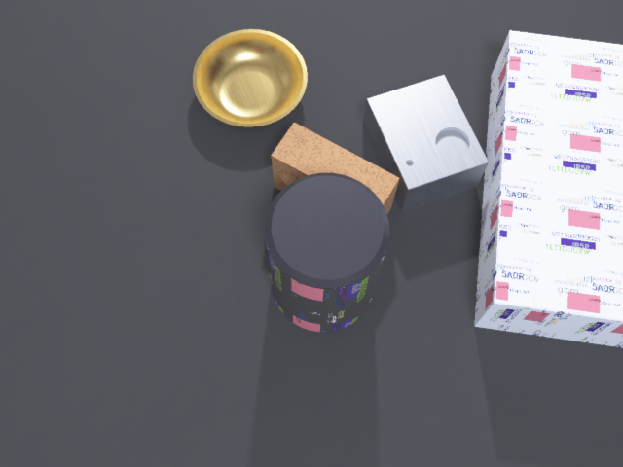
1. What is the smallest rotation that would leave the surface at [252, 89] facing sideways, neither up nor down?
Roughly 90°
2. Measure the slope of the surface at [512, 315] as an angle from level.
Roughly 90°
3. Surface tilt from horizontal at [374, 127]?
Roughly 89°
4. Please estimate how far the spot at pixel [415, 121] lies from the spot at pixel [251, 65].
Roughly 14.8 cm
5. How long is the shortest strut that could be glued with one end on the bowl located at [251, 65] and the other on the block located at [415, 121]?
Roughly 4.9 cm
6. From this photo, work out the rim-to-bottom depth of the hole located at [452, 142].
Roughly 0.4 cm
